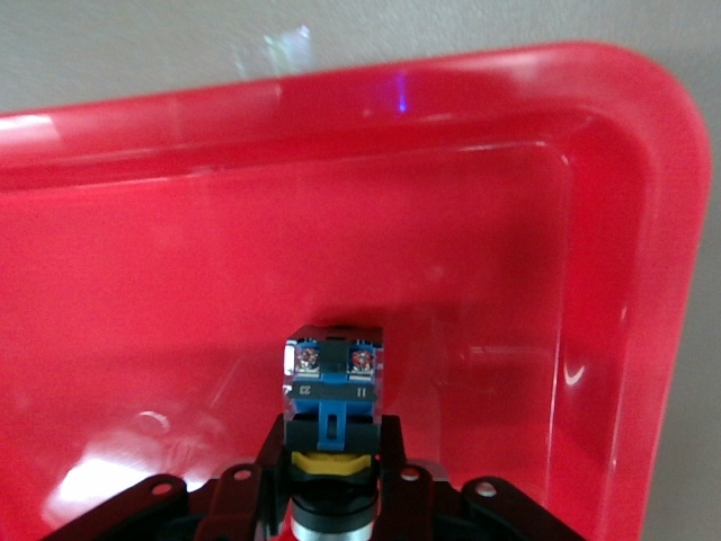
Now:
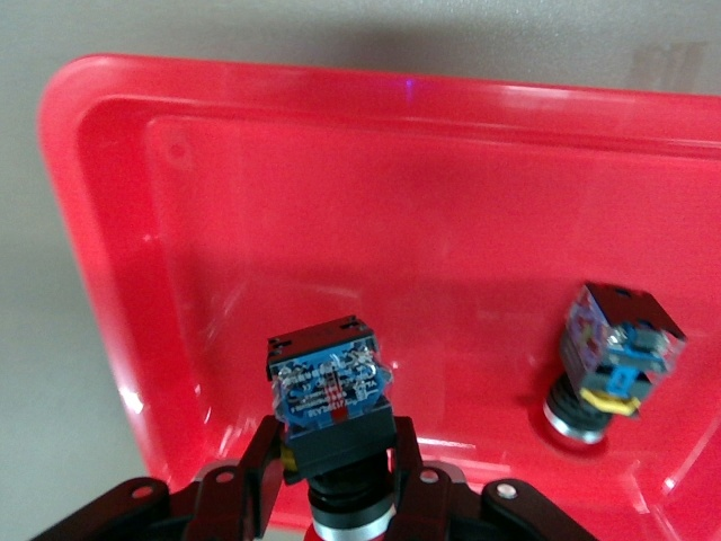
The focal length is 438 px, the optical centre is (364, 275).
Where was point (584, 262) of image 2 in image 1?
[313, 303]
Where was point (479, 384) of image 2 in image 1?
hidden
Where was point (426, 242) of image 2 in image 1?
[141, 307]
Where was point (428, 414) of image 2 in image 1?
hidden
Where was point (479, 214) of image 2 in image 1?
[178, 268]
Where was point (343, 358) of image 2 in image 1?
moved
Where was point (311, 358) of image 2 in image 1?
moved
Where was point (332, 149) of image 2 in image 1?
[8, 223]
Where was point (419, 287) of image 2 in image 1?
[158, 358]
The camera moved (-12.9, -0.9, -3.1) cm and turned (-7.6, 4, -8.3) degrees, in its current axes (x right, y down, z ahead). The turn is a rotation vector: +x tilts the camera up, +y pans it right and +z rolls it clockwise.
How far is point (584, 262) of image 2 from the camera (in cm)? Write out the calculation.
Same point in image 1: (313, 303)
Lens distortion: small
With the camera's turn undone = (313, 303) rotated by (7.6, -4, 8.3) degrees = (282, 235)
Parallax in x = 282 - 584 = -302 px
Pixels from centre = 282 - 364 = -82 px
Depth = (focal length * move right - pixels from centre * move ahead) / parallax = (438 * (-12.9) - (-82) * (-3.1)) / (-302) = (-5650.2 - 254.2) / (-302) = -5904.4 / (-302) = 19.6 cm
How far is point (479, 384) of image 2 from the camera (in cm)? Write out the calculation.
Same point in image 1: hidden, so can't triangulate
Depth: about 23.6 cm
